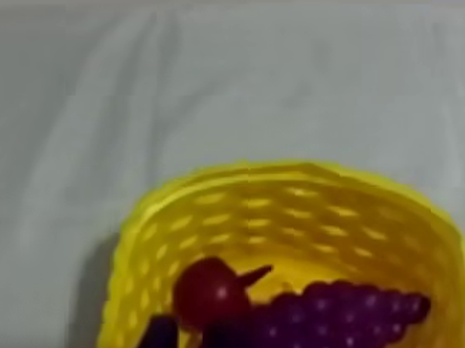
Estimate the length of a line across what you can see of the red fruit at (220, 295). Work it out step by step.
True size: about 4.8 cm
Endpoints: (173, 288), (250, 301)
Size in pixels = sqrt((250 - 173)^2 + (301 - 288)^2) = 78 px
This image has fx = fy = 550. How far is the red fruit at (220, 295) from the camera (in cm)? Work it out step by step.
Distance from the camera = focal length * true size / size in pixels = 550 * 4.8 / 78 = 33.8 cm
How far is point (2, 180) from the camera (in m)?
0.42
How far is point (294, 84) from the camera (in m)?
0.45
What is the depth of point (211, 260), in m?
0.34
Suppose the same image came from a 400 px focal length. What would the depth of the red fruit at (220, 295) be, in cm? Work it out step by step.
Distance from the camera = focal length * true size / size in pixels = 400 * 4.8 / 78 = 24.6 cm
